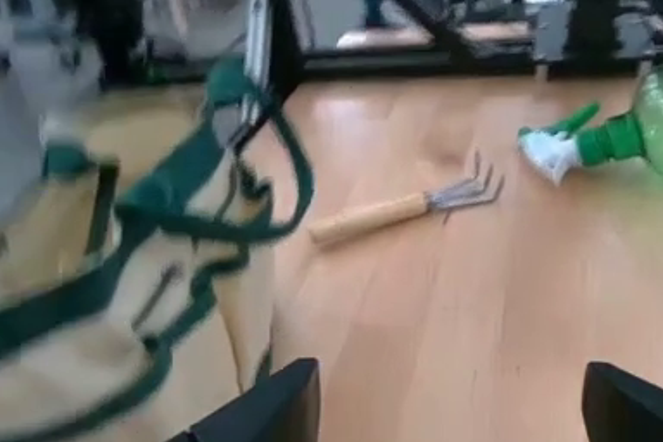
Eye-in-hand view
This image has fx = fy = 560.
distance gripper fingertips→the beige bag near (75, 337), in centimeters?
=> around 14.9 cm
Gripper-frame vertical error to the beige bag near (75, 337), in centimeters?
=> down: 2.6 cm
